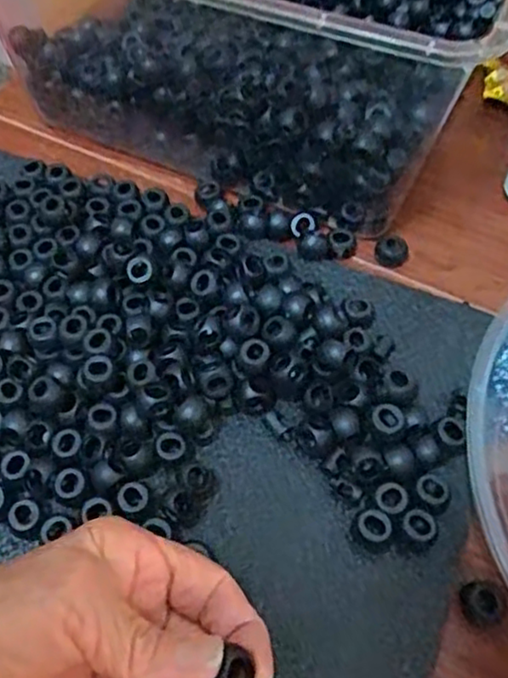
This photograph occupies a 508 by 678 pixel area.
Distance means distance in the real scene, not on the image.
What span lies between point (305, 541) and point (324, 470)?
0.110ft

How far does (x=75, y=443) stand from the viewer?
0.297 metres

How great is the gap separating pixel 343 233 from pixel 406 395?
116mm

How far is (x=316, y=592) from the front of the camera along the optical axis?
283mm

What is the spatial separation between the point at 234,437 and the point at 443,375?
0.111m

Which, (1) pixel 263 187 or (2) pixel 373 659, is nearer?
(2) pixel 373 659

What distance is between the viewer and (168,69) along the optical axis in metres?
0.343

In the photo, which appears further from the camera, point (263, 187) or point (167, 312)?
point (263, 187)

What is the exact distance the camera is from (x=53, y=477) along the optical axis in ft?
0.946

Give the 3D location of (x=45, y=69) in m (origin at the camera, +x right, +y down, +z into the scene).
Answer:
(-0.130, -0.168, 0.389)

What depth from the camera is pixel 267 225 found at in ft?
1.257

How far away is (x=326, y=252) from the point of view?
375 mm

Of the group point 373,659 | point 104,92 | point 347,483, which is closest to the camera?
point 373,659

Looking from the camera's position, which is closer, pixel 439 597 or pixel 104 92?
pixel 439 597

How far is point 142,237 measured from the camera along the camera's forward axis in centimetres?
36.1

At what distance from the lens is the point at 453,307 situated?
0.370 metres

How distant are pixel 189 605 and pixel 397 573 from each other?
0.100 meters

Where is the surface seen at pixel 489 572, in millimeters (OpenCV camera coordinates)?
(102, 102, 300)

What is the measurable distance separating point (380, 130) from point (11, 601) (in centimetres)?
27.1

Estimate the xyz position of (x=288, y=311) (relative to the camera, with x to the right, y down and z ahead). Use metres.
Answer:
(0.016, -0.014, 0.323)

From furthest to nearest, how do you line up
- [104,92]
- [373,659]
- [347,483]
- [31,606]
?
[104,92], [347,483], [373,659], [31,606]

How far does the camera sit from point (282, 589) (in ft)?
0.933

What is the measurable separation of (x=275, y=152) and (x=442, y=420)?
16.7 cm
